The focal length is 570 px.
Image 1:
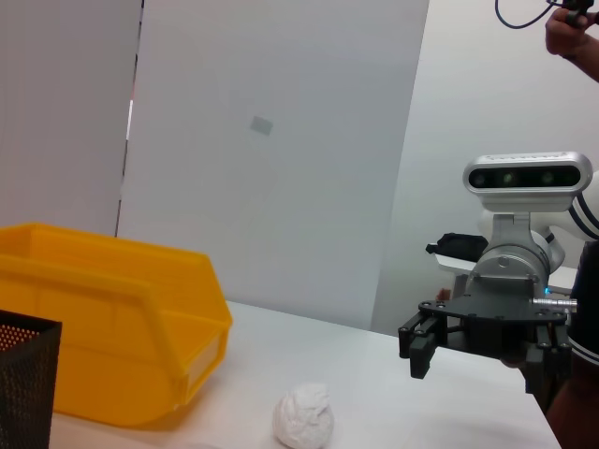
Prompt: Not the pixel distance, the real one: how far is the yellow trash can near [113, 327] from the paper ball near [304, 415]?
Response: 17.3 cm

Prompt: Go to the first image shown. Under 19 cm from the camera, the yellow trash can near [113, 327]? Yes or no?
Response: no

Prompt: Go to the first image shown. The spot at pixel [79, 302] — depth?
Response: 43.3 cm

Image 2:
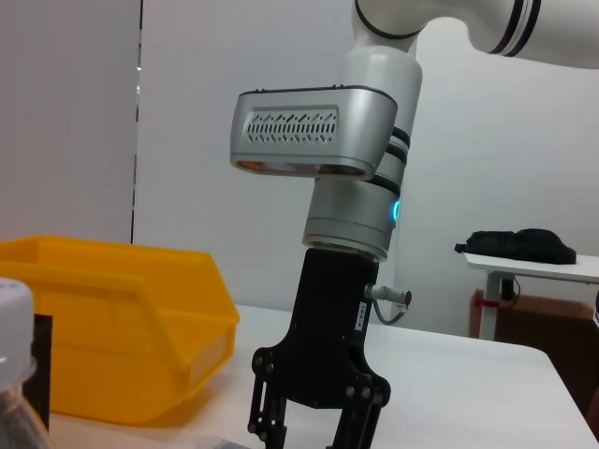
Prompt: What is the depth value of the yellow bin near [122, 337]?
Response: 43.5 cm

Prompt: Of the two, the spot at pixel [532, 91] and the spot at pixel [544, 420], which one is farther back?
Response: the spot at pixel [532, 91]

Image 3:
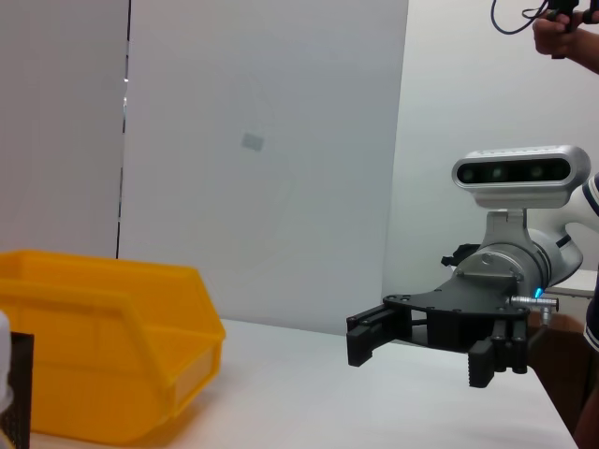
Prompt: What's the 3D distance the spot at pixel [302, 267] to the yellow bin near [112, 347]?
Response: 44.4 cm

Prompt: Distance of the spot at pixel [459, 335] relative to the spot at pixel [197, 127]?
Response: 57.1 cm

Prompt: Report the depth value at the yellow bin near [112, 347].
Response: 42.5 cm

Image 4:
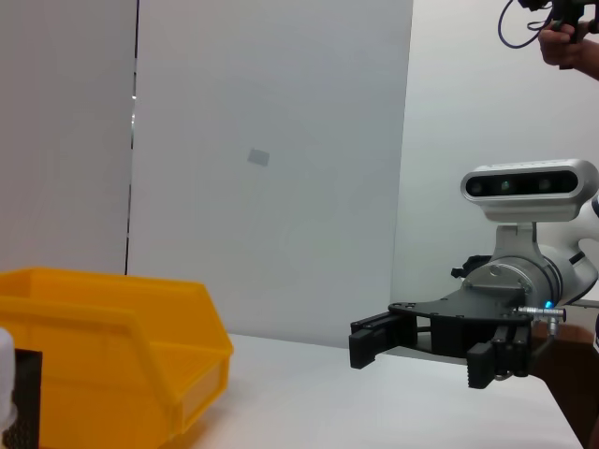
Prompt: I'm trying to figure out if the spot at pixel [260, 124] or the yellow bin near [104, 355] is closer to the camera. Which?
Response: the yellow bin near [104, 355]

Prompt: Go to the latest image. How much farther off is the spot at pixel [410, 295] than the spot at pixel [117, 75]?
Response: 204.9 cm

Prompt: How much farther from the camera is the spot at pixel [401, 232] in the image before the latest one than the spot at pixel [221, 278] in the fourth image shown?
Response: 198.2 cm

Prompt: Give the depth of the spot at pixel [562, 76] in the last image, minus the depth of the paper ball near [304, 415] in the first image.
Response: 215.1 cm

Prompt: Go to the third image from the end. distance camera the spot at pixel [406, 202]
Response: 283.8 cm

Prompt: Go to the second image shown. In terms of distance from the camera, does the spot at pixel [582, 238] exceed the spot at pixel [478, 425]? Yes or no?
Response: yes

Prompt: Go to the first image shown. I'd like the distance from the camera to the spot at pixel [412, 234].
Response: 287.5 cm

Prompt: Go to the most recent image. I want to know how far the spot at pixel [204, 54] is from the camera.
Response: 84.7 cm

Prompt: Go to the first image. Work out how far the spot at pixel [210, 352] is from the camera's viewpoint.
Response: 50.7 cm

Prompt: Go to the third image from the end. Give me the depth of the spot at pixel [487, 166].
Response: 274.4 cm

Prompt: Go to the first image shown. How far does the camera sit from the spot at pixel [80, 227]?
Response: 78.8 cm

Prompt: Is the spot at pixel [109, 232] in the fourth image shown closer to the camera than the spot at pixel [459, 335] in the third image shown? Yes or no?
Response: no

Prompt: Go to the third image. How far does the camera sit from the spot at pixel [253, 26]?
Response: 82.1 cm

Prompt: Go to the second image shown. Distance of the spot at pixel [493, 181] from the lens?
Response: 274.8 cm

